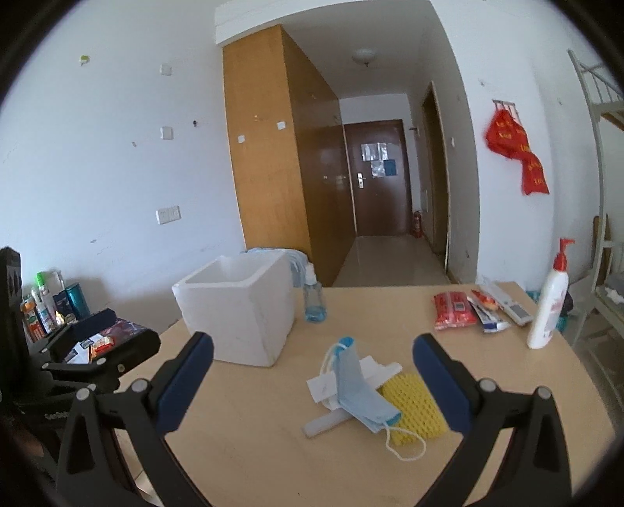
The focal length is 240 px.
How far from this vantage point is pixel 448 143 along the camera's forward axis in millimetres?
1681

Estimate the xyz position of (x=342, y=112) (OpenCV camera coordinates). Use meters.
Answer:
(0.509, -2.627, 3.482)

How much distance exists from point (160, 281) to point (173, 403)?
1358mm

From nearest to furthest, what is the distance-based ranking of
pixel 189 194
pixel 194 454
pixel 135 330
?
pixel 194 454
pixel 135 330
pixel 189 194

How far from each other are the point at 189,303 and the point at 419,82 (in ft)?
10.713

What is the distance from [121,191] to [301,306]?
109.4 cm

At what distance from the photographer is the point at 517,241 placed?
1.229m

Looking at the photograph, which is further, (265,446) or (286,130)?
(286,130)

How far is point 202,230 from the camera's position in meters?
1.495

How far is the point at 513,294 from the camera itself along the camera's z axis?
438 millimetres

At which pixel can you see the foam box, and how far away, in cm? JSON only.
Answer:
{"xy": [238, 312], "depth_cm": 34.9}

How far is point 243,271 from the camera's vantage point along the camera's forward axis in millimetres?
508

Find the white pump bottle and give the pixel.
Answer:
(550, 304)

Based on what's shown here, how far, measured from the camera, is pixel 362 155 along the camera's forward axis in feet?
12.048

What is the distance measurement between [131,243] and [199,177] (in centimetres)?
70.6

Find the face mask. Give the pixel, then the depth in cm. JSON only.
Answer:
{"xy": [359, 394], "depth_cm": 27.5}

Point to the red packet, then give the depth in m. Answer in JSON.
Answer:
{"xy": [454, 310], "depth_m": 0.391}

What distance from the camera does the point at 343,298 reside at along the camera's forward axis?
0.590 metres

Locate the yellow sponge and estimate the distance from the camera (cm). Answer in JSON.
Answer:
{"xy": [415, 406], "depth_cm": 23.9}

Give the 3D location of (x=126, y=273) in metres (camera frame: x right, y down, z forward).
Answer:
(-0.935, 0.039, 0.931)

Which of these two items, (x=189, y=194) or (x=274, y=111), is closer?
(x=189, y=194)

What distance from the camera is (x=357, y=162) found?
3733 mm
